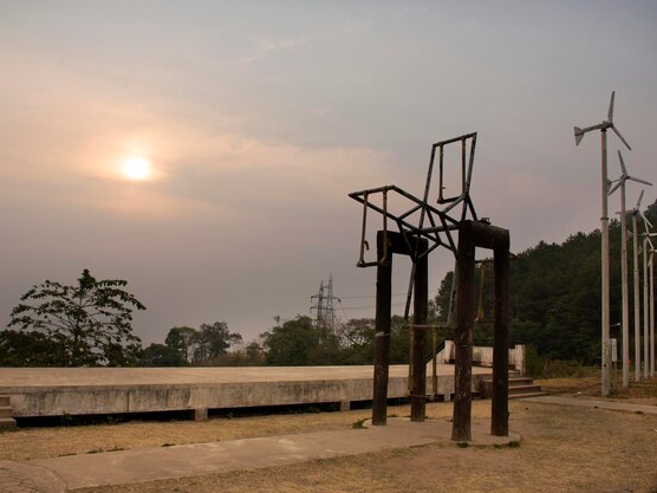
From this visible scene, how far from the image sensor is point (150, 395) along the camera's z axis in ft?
32.5

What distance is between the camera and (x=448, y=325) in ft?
30.0

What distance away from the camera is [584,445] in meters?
9.17

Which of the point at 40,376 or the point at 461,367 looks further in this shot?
the point at 40,376

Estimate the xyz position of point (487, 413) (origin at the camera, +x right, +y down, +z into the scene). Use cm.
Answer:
(314, 329, 1261)

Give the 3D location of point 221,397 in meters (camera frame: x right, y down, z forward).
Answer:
(-1.83, 2.59, 10.82)

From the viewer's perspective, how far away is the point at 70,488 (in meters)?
5.18

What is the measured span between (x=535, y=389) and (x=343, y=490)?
13260mm

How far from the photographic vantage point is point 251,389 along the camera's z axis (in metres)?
11.2

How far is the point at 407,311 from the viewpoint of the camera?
9260mm

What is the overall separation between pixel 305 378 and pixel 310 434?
406 cm

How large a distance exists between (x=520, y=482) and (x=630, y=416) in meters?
7.75

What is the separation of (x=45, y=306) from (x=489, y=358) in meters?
13.6

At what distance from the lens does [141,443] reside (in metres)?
7.94

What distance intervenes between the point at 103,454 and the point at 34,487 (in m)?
1.47

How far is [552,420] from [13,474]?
31.0ft

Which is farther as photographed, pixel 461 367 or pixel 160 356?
pixel 160 356

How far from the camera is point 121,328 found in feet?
65.4

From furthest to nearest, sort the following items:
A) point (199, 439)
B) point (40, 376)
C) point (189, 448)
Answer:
point (40, 376), point (199, 439), point (189, 448)

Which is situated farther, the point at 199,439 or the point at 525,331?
the point at 525,331

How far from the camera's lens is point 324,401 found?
1246 cm

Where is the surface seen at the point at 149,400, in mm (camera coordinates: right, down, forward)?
(-2812, 2413, 9905)

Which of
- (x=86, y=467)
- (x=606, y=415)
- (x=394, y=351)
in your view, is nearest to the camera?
(x=86, y=467)
